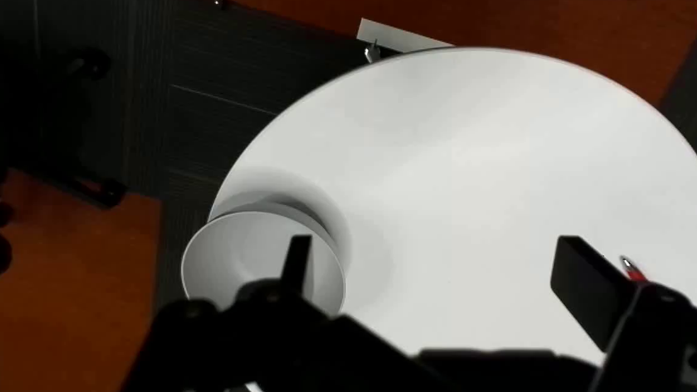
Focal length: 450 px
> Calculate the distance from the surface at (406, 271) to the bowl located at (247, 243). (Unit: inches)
7.5 inches
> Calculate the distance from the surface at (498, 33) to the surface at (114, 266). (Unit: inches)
52.1 inches
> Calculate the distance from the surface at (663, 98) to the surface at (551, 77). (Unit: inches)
35.6 inches
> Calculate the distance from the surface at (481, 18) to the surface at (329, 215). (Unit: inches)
30.9 inches
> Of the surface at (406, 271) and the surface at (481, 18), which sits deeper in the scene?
The surface at (481, 18)
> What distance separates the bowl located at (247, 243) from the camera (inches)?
20.5 inches
